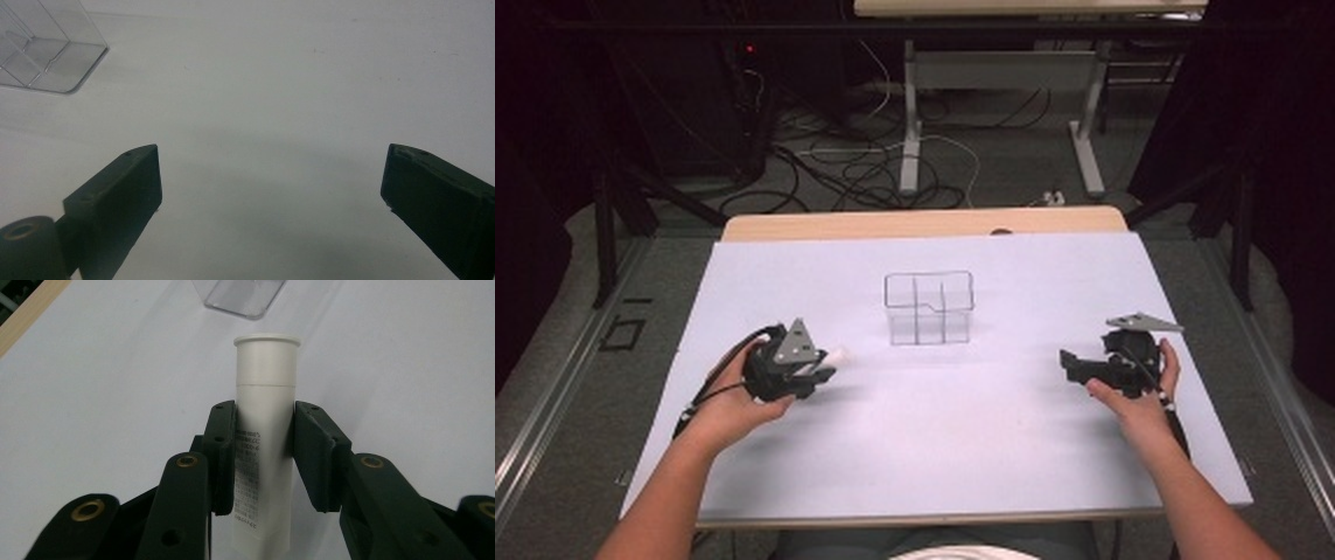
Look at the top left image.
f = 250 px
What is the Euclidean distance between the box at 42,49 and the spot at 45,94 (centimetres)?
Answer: 6.3 cm
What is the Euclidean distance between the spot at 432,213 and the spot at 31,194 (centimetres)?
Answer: 20.0 cm
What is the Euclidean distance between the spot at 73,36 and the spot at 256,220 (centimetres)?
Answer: 23.3 cm
